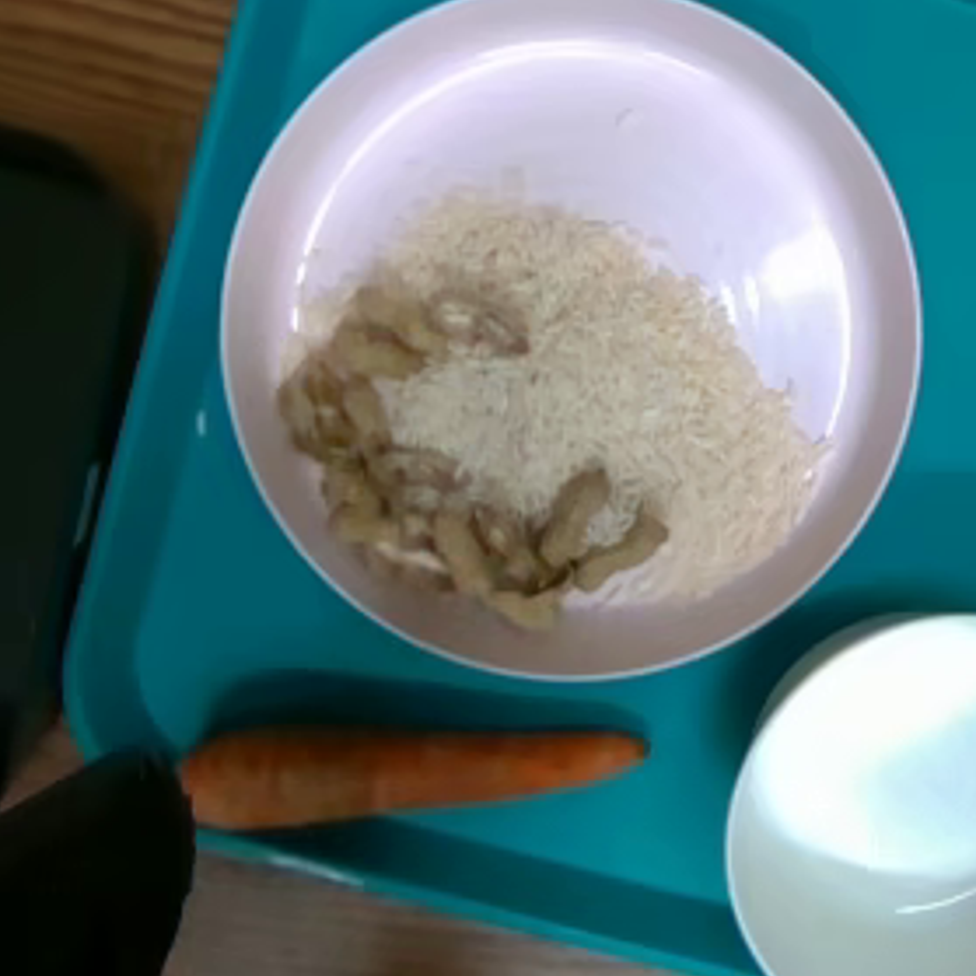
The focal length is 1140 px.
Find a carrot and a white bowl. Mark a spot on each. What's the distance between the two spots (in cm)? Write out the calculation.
Carrot: at (299, 774), depth ≈ 30.0 cm
White bowl: at (578, 92), depth ≈ 31.1 cm
Gap across the image ≈ 19.7 cm
Depth gap = 31.1 - 30.0 = 1.1 cm
Distance = √(gap across the image² + depth gap²) = √(19.7² + 1.1²) = 19.7 cm
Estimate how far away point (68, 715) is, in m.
0.306
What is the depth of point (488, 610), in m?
0.314
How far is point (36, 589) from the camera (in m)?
0.318
